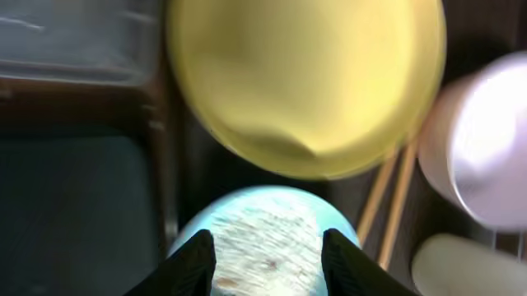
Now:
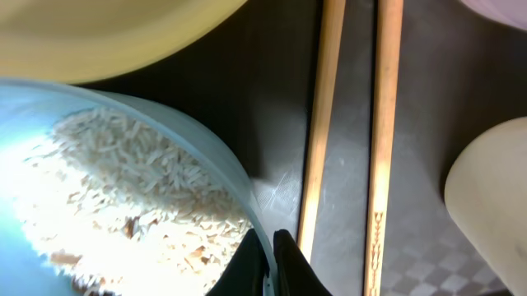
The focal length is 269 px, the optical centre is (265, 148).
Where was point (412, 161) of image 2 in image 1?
[396, 243]
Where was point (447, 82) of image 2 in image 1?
[414, 208]
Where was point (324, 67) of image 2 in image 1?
[369, 190]
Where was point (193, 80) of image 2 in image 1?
[313, 182]
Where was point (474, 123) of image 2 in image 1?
[424, 230]
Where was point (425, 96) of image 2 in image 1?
[405, 212]
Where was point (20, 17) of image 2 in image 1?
[257, 139]
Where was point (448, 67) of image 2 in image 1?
[415, 202]
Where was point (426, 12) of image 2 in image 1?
[409, 178]
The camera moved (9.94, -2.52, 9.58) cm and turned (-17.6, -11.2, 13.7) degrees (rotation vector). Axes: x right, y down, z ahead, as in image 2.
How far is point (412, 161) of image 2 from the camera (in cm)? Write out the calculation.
Match in image 1: (396, 243)
Lens distortion: small
Without the rotation = (396, 243) rotated by (17.6, 11.2, -13.7) degrees = (472, 121)
Disparity in x = 472 - 412 = 60 px
Pixels from centre = 472 - 265 = 207 px
Depth = (focal length · move right - pixels from centre · move ahead) / disparity = (269 · 9.94 - 207 · 9.58) / 60 = (2673.86 - 1983.06) / 60 = 690.8 / 60 = 11.5 cm
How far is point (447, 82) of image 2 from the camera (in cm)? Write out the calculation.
Match in image 1: (414, 208)
Lens distortion: small
Without the rotation = (414, 208) rotated by (17.6, 11.2, -13.7) degrees = (493, 78)
Disparity in x = 493 - 447 = 46 px
Pixels from centre = 493 - 265 = 228 px
Depth = (focal length · move right - pixels from centre · move ahead) / disparity = (269 · 9.94 - 228 · 9.58) / 46 = (2673.86 - 2184.24) / 46 = 489.62 / 46 = 10.6 cm
